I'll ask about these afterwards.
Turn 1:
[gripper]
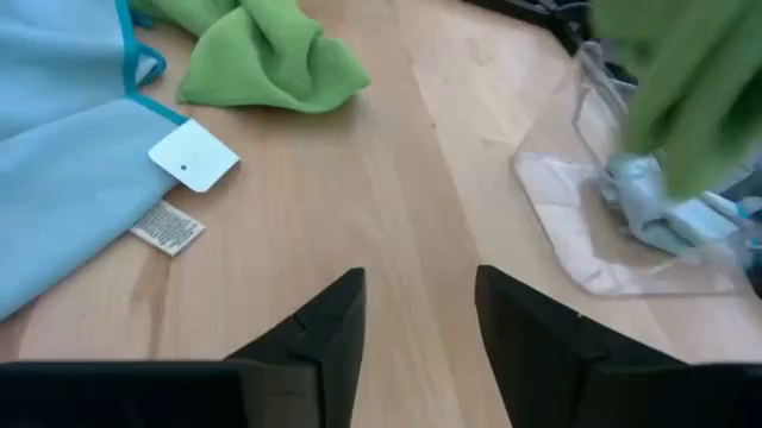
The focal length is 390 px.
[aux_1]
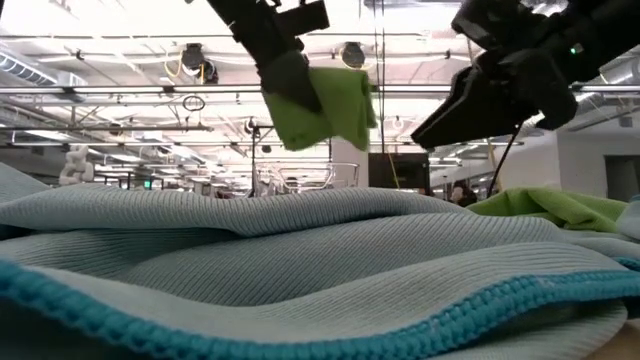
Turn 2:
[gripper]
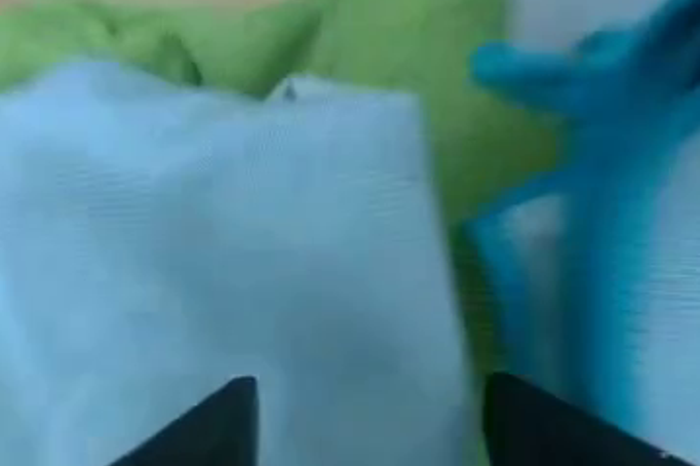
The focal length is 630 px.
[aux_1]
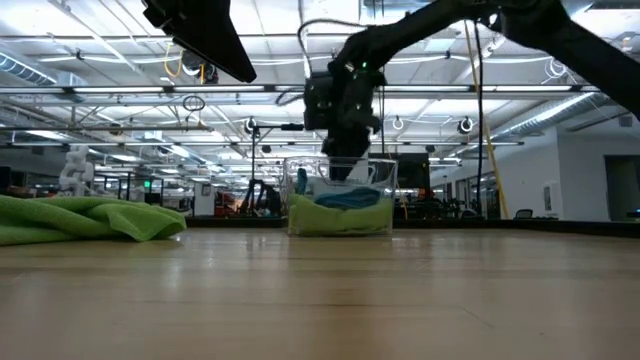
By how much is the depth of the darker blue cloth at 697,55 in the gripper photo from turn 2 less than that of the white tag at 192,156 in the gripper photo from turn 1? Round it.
13 cm.
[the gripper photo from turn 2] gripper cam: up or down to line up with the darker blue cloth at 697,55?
Up.
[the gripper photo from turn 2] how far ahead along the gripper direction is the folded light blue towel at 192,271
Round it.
1 cm.
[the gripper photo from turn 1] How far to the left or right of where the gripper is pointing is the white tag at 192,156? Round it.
Left 12 cm.
